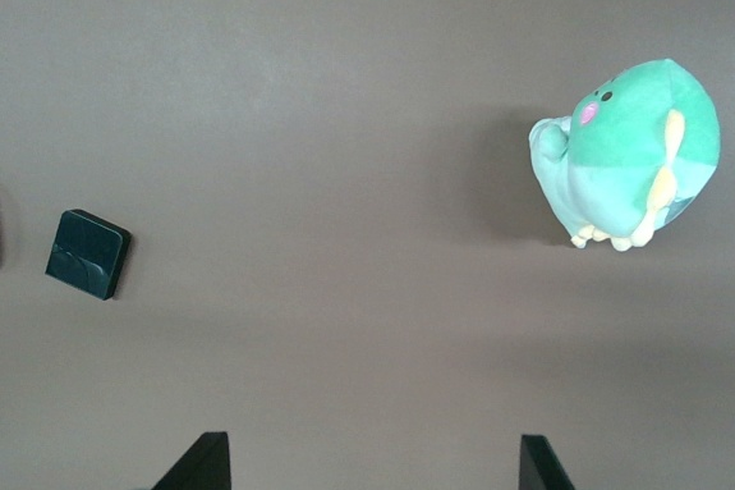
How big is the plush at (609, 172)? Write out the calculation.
Actual size ≈ 16.3 cm
Endpoints: (552, 207), (715, 110)
Size in pixels = sqrt((715 - 552)^2 + (207 - 110)^2) = 190 px
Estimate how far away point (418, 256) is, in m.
0.541
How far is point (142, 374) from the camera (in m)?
0.588
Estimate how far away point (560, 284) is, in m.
0.540
